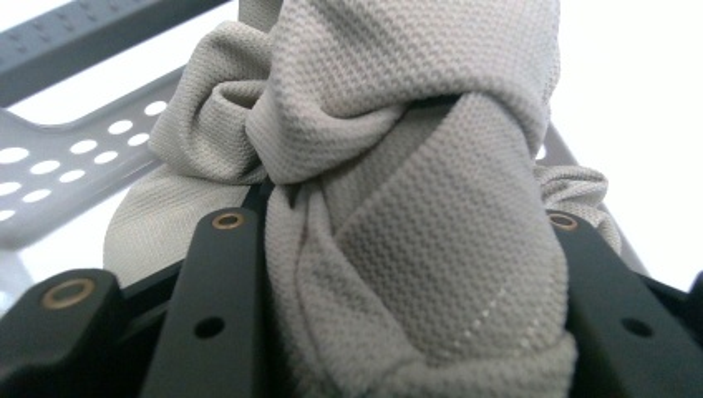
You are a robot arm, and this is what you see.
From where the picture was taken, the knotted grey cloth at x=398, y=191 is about 6 cm away.
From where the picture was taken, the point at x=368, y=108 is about 7 cm away.
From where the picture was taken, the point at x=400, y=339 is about 6 cm away.
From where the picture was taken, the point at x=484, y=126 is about 6 cm away.
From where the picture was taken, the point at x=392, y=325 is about 6 cm away.
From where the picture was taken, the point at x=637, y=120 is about 22 cm away.
